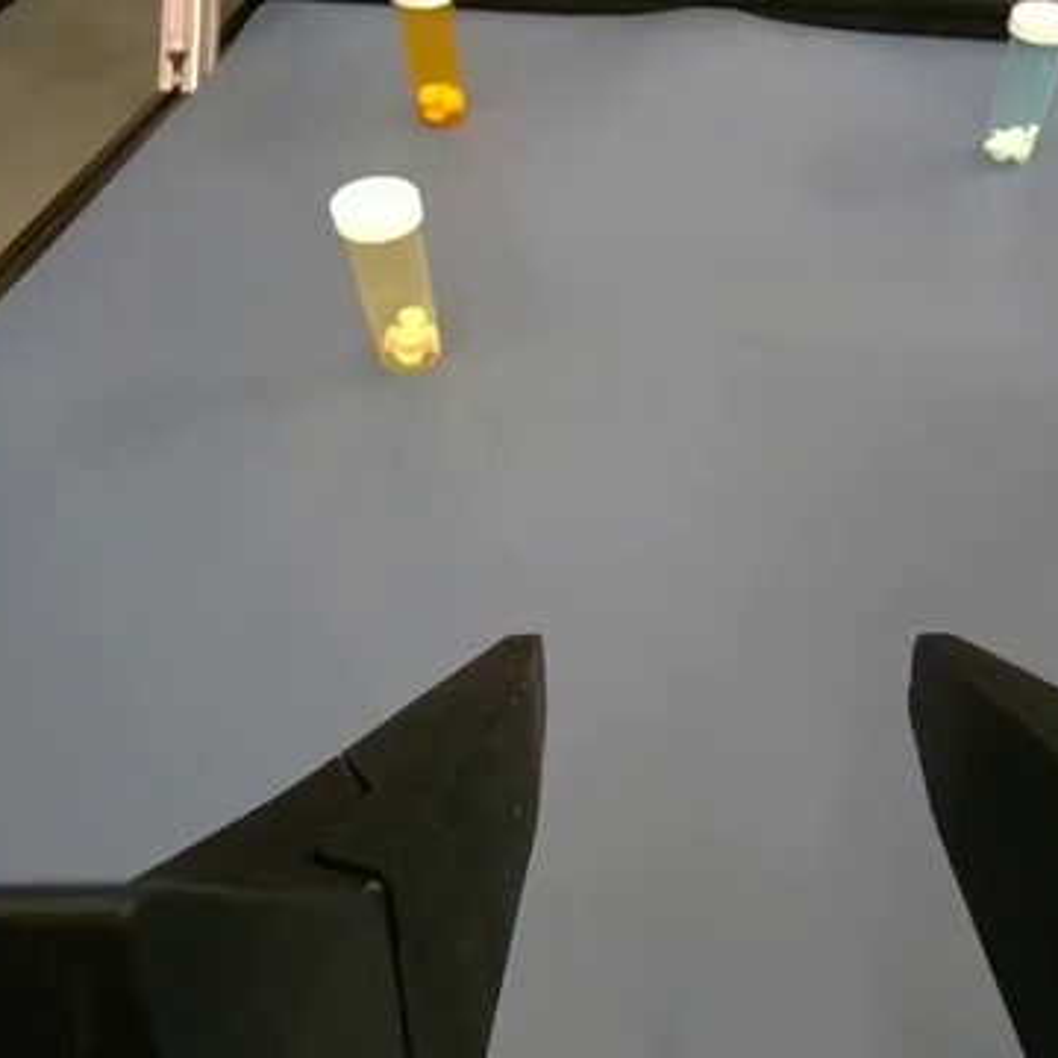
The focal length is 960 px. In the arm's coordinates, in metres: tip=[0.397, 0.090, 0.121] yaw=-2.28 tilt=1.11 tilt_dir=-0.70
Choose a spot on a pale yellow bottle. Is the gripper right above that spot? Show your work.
Pale yellow bottle: at (377, 207)
Spot straight below the gripper: (718, 1014)
Offset right in the picture ≈ -0.100 m
Offset up in the picture ≈ 0.208 m
Picture right, in the arm's axes = (cos(yaw), sin(yaw)) = (cos(-2.28), sin(-2.28)) = (-0.651, -0.759)
Picture up, in the arm's axes = (-sin(yaw), cos(yaw)) = (0.759, -0.651)
Move = offset right × picture right + offset up × picture up = -0.100 × (-0.651, -0.759) + 0.208 × (0.759, -0.651) = (0.223, -0.060) m
Target = tip + move = (0.397, 0.090) + (0.223, -0.060) = (0.620, 0.030) m
Distance to move = √(0.223² + (-0.060)²) = 0.231 m
Lined up (within 0.02 m)? 0.231 ≥ 0.02, so no
